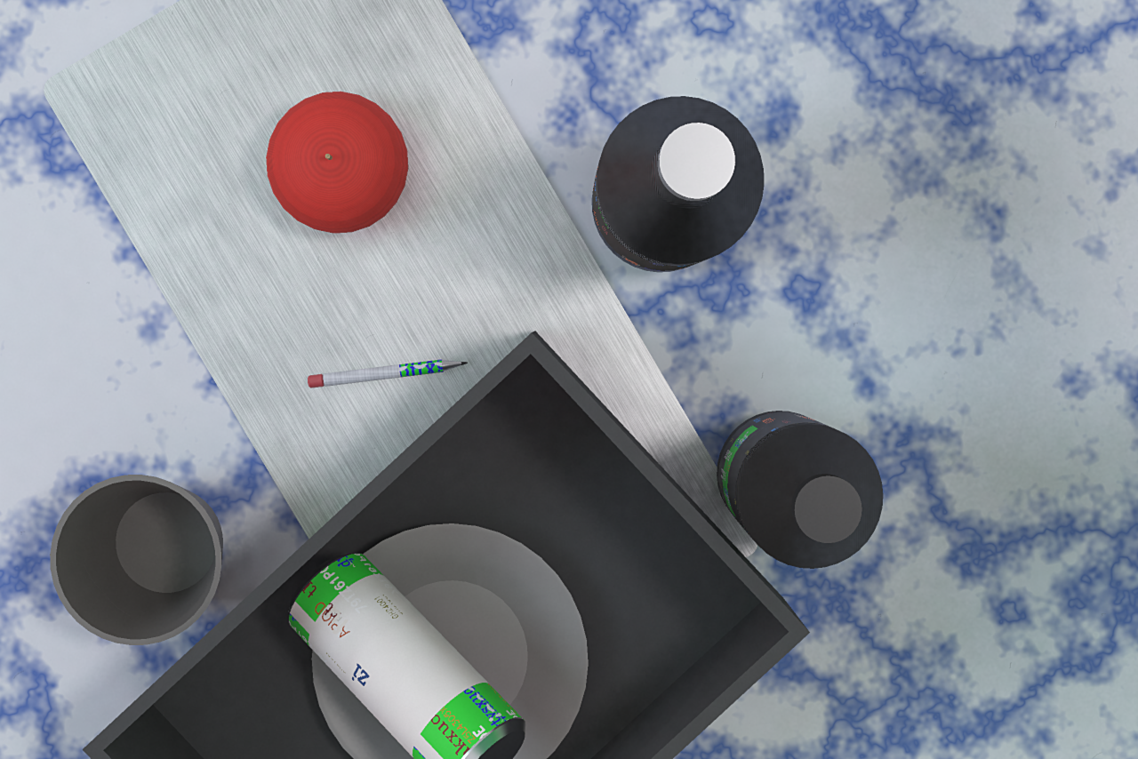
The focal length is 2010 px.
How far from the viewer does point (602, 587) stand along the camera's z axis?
110.0cm

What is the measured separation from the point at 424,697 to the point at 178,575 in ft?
0.595

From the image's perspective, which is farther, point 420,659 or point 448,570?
point 448,570

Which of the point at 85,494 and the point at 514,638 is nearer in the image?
the point at 85,494

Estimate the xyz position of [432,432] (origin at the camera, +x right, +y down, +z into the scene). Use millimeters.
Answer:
(-66, 26, 980)

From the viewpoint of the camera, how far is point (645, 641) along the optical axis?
1.101 metres

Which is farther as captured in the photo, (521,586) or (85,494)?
(521,586)

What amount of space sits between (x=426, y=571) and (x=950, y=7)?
419 mm

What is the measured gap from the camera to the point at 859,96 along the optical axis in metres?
1.097

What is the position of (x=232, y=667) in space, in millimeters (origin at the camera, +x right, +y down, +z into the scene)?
(-184, 158, 1101)

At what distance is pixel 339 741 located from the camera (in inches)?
42.64

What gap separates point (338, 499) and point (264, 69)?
23.7 cm

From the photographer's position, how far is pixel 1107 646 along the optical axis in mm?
1107

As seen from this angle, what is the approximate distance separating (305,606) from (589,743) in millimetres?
182

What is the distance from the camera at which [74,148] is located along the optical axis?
1097mm

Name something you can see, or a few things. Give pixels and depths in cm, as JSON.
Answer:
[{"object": "pen", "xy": [381, 372], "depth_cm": 109.2}, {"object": "cup", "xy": [137, 559], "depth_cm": 110.0}]

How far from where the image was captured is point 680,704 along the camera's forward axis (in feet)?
3.408

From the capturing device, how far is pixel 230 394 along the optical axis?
109.9 centimetres
